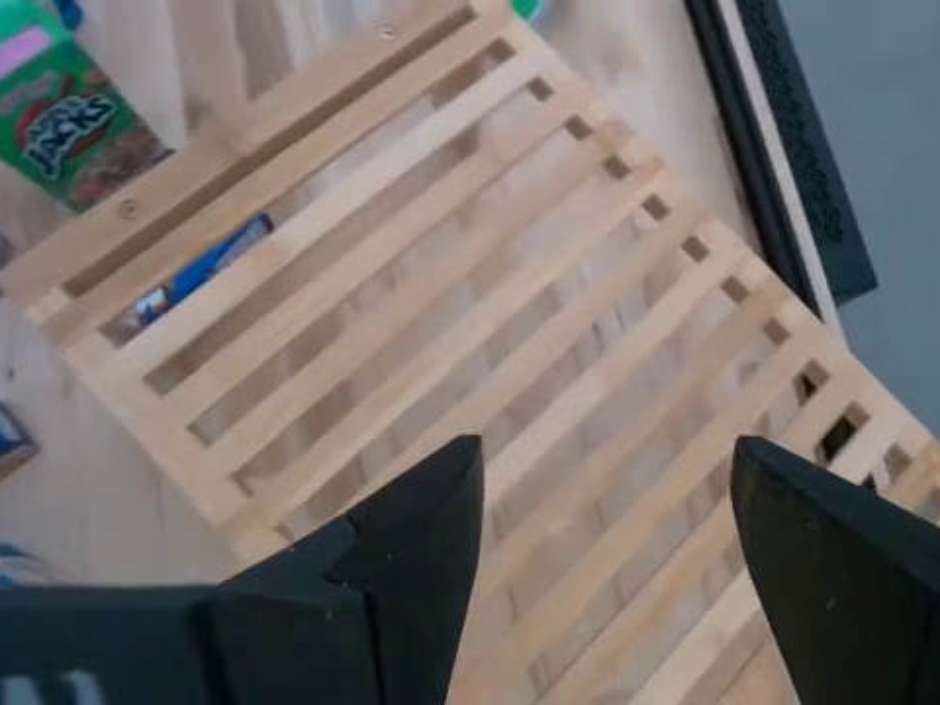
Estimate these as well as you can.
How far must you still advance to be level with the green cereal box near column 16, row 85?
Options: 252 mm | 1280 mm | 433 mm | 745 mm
252 mm

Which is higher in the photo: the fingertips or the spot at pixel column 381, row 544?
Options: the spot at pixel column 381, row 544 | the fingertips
the fingertips

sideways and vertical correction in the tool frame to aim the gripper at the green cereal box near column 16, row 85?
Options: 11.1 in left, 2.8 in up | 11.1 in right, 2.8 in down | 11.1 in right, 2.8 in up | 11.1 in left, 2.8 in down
11.1 in left, 2.8 in up

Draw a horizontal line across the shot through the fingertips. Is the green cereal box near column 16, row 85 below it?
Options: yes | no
no

